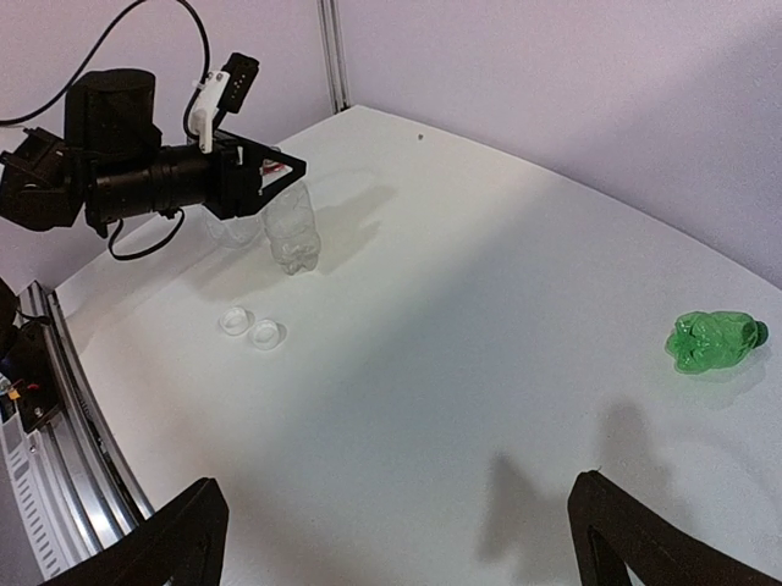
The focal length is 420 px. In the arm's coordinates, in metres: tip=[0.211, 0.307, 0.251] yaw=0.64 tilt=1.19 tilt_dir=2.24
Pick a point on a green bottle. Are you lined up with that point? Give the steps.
Green bottle: at (704, 342)
Going straight down, the gripper lands at: (422, 576)
Offset right in the picture ≈ 0.289 m
Offset up in the picture ≈ 0.159 m
Picture right, in the arm's axes = (cos(yaw), sin(yaw)) = (cos(0.64), sin(0.64)) = (0.802, 0.597)
Picture up, in the arm's axes = (-sin(yaw), cos(yaw)) = (-0.597, 0.802)
Move = offset right * picture right + offset up * picture up = 0.289 * (0.802, 0.597) + 0.159 * (-0.597, 0.802) = (0.137, 0.300) m
Target = tip + move = (0.211, 0.307) + (0.137, 0.300) = (0.348, 0.607) m
Length of the move = sqrt(0.137^2 + 0.300^2) = 0.330 m
Lined up (within 0.02 m)? 0.330 >= 0.02, so no
